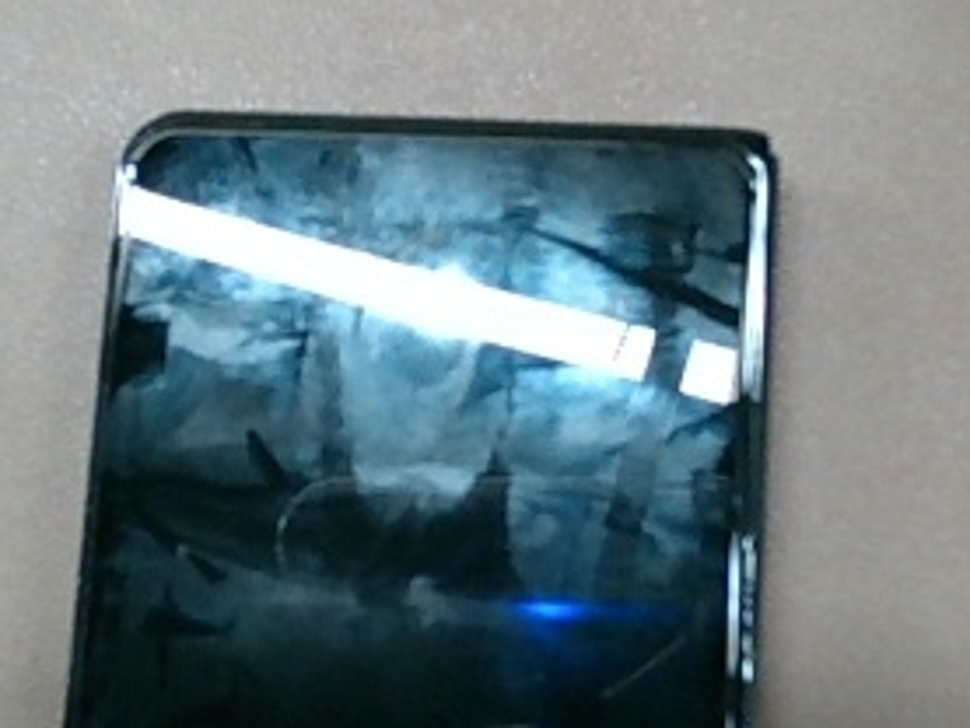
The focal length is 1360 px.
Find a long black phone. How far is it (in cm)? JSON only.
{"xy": [411, 663], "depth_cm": 14.0}
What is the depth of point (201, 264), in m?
0.15
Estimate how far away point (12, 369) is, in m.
0.16
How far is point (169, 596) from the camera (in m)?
0.14
